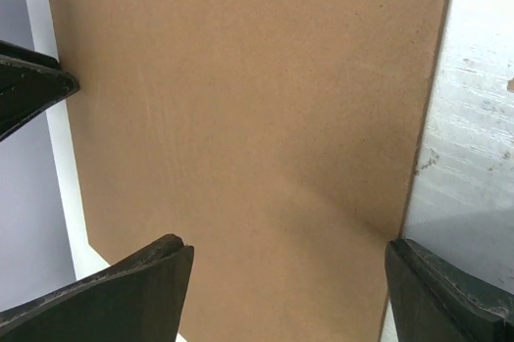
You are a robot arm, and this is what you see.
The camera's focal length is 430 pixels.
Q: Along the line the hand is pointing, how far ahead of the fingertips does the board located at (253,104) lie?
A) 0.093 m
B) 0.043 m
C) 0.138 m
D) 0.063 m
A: D)
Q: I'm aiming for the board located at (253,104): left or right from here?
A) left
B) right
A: A)
